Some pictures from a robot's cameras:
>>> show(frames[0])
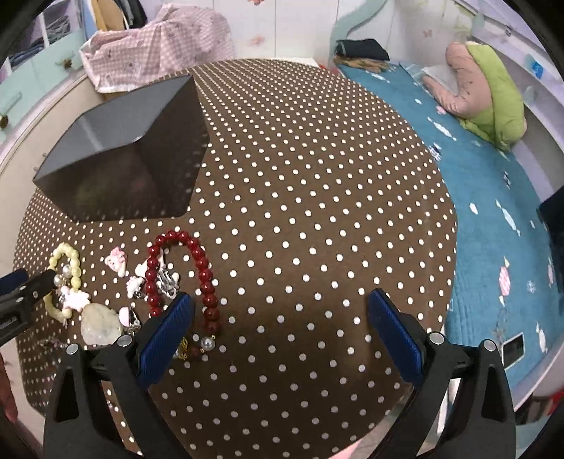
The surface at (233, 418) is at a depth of 3.3 in.
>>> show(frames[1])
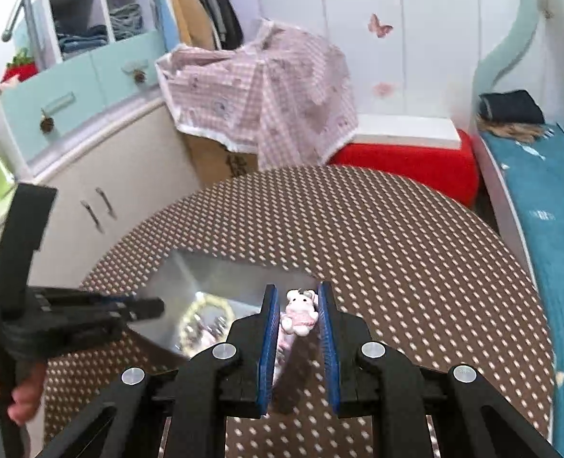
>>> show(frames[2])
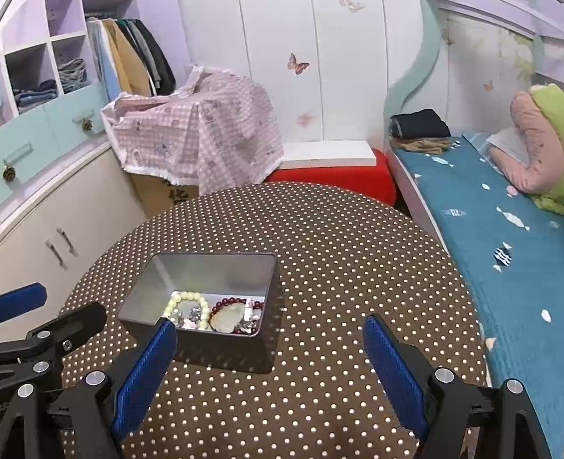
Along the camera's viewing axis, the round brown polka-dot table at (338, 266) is 13.2 in out.
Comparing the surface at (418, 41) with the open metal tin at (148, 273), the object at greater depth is the surface at (418, 41).
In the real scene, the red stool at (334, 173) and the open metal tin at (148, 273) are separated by 48.9 in, point to point.
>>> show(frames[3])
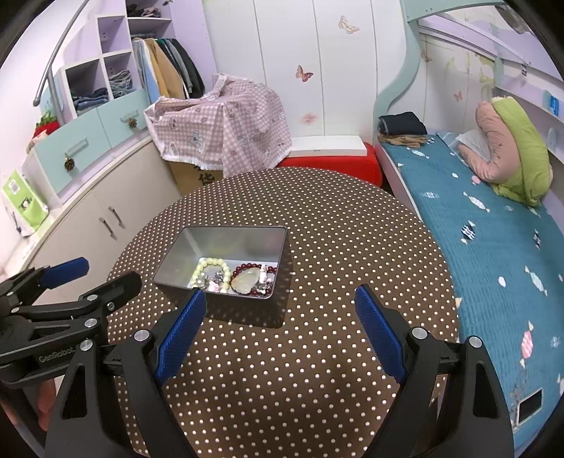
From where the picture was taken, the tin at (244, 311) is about 8.3 in away.
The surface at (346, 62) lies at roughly 43.4 in from the camera.
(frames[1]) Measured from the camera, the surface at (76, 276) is 30.3 in away.
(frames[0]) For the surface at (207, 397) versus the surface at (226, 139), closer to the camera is the surface at (207, 397).
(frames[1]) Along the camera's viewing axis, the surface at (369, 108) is 59.0 in out.
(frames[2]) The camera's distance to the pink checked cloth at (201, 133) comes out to 36.1 in.
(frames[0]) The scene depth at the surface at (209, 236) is 5.4 in.
